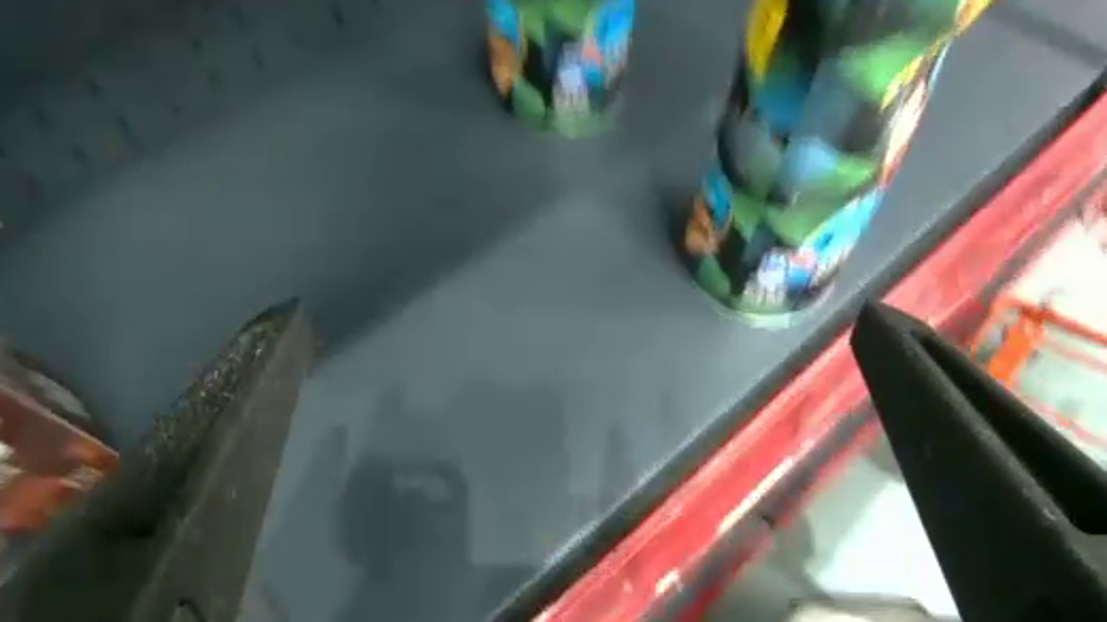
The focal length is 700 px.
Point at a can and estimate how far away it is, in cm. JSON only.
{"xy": [563, 11], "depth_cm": 27.9}
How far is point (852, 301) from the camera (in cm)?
29.7
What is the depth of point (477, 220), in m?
0.31
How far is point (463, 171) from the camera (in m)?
0.33
